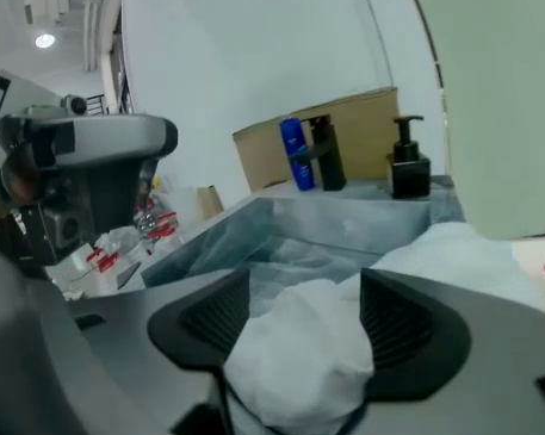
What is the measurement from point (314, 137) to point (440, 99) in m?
0.28

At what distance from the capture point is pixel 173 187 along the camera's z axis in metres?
1.62

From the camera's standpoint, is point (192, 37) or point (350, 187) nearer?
point (350, 187)

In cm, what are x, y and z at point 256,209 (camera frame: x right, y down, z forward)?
(-4.4, -2.3, 50.8)

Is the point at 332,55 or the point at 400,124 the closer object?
the point at 400,124

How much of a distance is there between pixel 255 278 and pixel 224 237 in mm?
121

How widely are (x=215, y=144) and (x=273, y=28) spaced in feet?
1.90

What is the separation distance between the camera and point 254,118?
581mm

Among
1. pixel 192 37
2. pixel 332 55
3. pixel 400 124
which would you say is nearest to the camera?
pixel 400 124

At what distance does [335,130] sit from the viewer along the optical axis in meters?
0.39

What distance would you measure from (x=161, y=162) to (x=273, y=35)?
1598 millimetres

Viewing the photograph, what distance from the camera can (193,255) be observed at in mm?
394

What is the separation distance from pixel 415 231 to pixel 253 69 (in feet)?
2.13

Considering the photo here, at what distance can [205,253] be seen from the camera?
416mm

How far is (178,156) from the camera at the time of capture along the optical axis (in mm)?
1210

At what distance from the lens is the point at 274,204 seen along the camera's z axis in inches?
18.76

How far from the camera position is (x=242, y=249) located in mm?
492

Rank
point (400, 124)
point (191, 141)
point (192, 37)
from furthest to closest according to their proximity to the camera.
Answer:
1. point (191, 141)
2. point (192, 37)
3. point (400, 124)

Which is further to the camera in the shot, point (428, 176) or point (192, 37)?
point (192, 37)

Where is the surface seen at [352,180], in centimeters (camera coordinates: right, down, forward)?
(19.3, -8.6, 40.1)

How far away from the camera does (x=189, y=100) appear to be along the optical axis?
2.631ft

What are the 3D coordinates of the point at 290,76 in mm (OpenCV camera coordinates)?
(40, -400, 415)

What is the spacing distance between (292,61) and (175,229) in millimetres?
856
